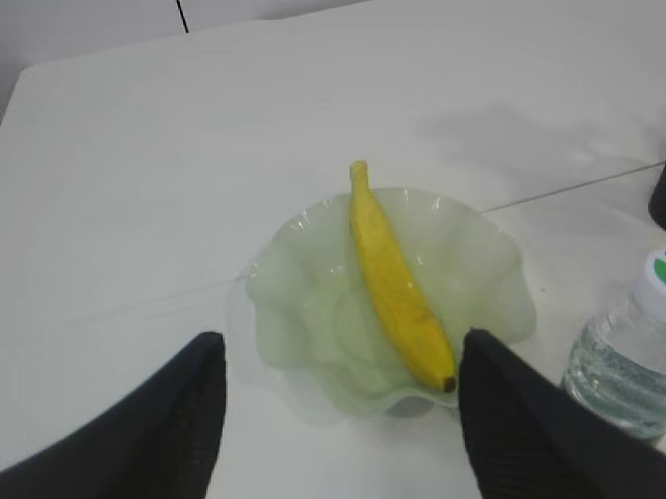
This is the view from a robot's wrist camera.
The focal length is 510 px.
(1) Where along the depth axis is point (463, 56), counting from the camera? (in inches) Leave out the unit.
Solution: 29.3
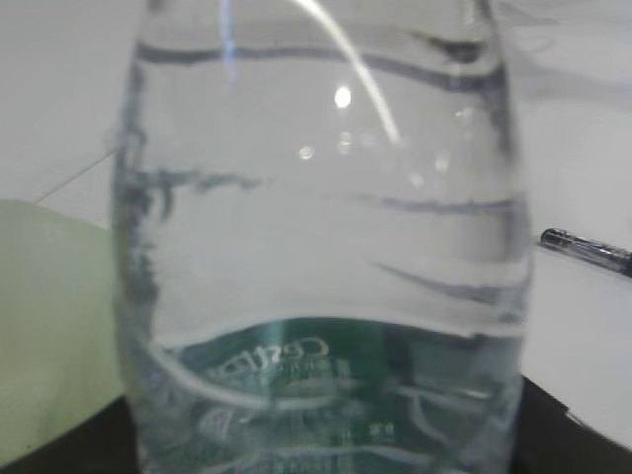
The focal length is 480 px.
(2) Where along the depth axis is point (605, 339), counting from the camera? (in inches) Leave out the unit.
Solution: 8.1
